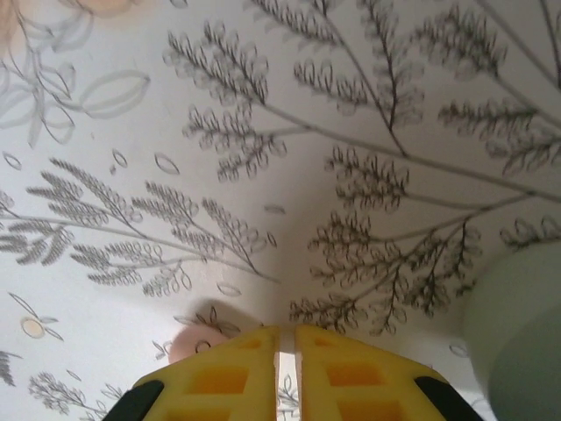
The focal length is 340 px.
What's the 3D distance point (489, 293) to the loose small pink earbud at (187, 345)?
(A) 3.2 inches
(B) 7.0 inches
(C) 15.2 inches
(A)
Judge whether the floral table at (368, 123) lies more than 1.5 inches away from the camera.
(A) No
(B) Yes
(B)
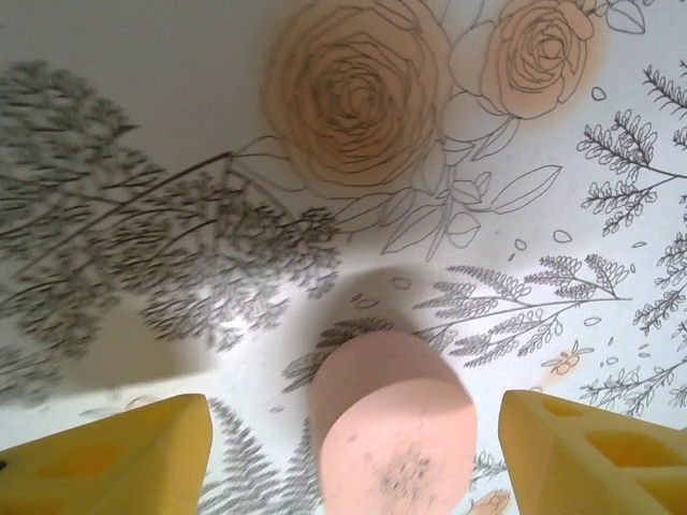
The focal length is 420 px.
What's the 3D distance the pink case at (392, 424) to point (175, 47)?
(A) 1.6 inches
(B) 3.4 inches
(B)
Judge whether point (638, 303) lies more than 8.3 inches away from the camera.
(A) No
(B) Yes
(A)
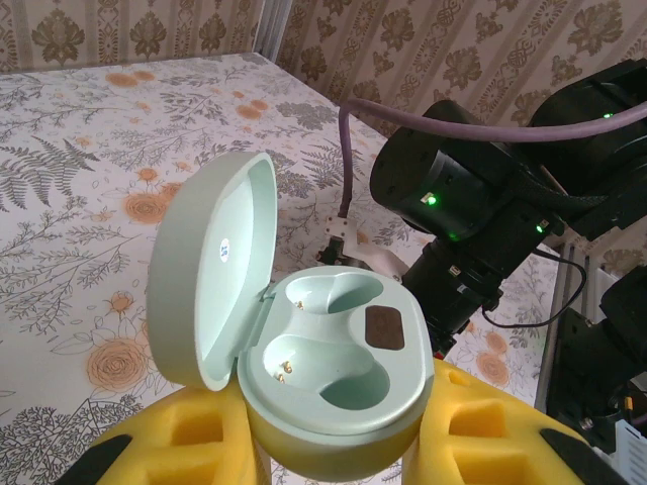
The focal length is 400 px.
What's the 3D distance point (57, 369) to the mint-green plastic clamshell charging case at (399, 399)?
(A) 43.1 inches
(B) 22.1 inches
(C) 11.3 inches
(C)
Judge whether the mint-green plastic clamshell charging case at (399, 399) lies more than 6.7 inches away from the camera.
(A) Yes
(B) No
(B)
